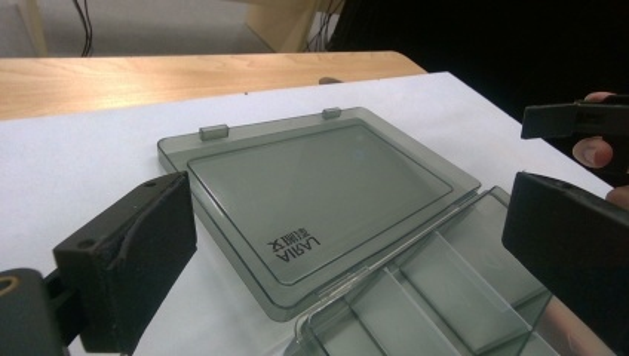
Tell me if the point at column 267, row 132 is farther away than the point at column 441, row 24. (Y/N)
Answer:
N.
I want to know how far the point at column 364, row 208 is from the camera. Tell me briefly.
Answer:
Close to 23.4 centimeters.
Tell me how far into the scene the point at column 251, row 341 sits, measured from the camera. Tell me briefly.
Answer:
14.8 centimeters.
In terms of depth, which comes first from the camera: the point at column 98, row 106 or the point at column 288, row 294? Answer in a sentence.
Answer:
The point at column 288, row 294 is in front.
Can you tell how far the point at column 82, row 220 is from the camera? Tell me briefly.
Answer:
16.1 centimeters, roughly.
